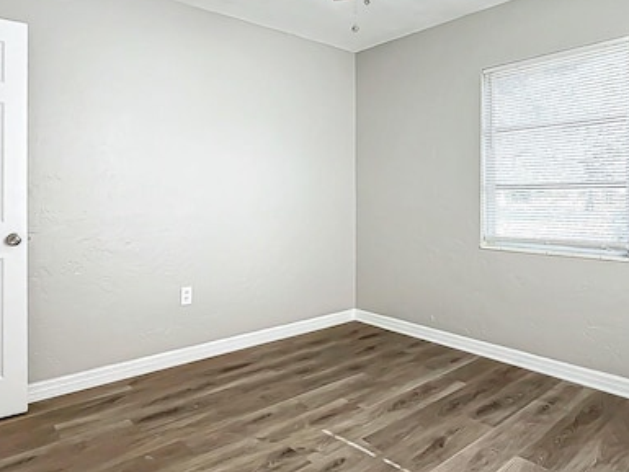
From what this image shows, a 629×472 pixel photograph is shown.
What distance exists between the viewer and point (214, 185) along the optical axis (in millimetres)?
3745

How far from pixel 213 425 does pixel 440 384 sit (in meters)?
1.42

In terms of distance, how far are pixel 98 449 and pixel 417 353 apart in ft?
7.39

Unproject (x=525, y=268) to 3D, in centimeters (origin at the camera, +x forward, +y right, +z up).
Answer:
(346, 146, -22)

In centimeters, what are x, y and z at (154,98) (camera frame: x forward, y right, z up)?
(339, -109, 94)

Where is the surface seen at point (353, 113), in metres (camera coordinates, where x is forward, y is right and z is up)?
(4.64, 0.37, 1.15)

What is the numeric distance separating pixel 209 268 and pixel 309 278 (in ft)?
3.25

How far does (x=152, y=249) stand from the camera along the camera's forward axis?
3455 mm

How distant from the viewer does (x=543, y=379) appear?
327 centimetres

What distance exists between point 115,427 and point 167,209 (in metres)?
1.44

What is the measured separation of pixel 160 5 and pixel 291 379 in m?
2.66

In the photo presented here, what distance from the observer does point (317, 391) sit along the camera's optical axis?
3128mm

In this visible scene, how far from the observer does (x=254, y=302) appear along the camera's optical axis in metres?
4.03

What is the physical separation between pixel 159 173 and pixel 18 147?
91 centimetres

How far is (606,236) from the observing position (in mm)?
3079

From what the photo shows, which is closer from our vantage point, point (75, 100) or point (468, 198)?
point (75, 100)

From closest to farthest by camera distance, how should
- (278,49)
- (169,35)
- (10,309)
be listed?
(10,309)
(169,35)
(278,49)

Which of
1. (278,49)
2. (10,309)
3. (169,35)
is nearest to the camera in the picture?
(10,309)

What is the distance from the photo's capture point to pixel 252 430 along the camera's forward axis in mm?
2626

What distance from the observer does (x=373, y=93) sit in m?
4.47

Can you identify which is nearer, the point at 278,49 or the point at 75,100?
the point at 75,100

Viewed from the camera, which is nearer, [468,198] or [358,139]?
[468,198]

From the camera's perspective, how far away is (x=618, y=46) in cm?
295
